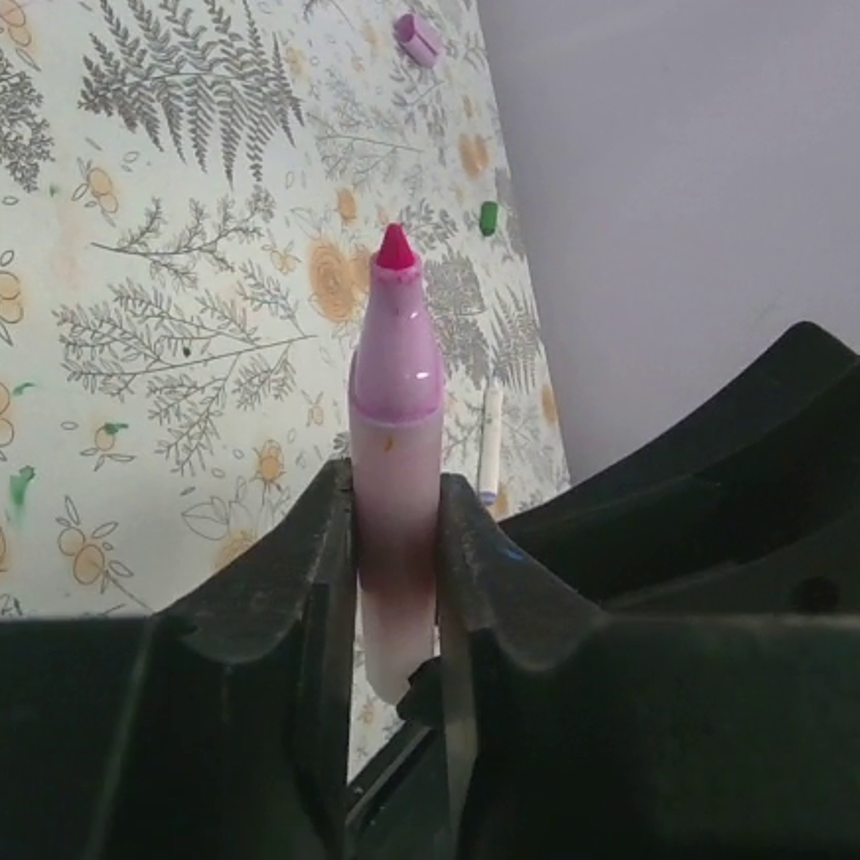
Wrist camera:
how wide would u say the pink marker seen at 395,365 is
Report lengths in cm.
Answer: about 1.4 cm
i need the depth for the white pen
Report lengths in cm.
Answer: about 59.0 cm
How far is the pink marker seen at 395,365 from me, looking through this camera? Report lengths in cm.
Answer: about 10.8 cm
